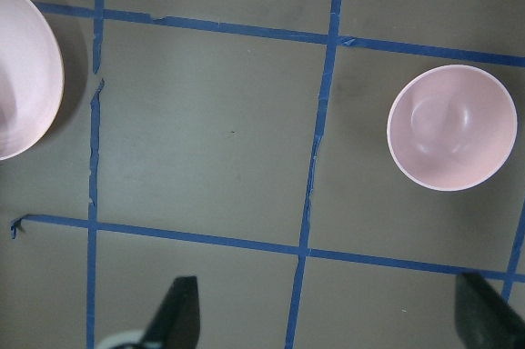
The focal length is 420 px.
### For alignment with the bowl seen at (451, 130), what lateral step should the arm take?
15 centimetres to the right

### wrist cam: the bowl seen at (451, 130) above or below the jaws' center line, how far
3 centimetres up

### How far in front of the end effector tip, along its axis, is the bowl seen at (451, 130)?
Roughly 29 centimetres

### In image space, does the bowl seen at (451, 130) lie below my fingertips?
No

